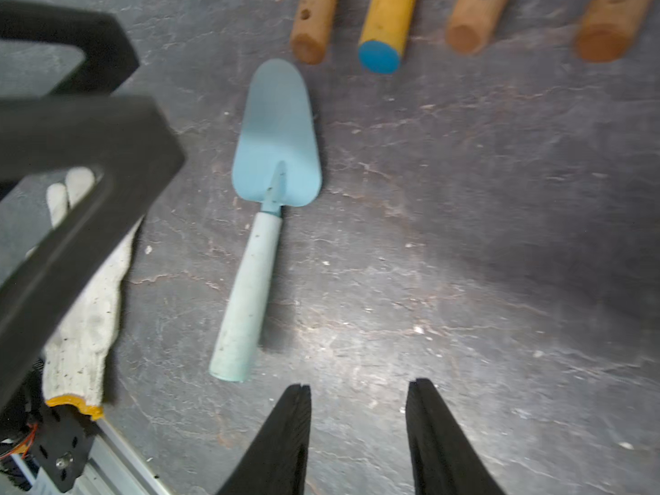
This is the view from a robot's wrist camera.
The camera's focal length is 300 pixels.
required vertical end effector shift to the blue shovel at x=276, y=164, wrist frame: 33 millimeters up
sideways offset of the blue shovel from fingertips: 60 millimeters to the left
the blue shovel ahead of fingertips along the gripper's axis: 151 millimeters
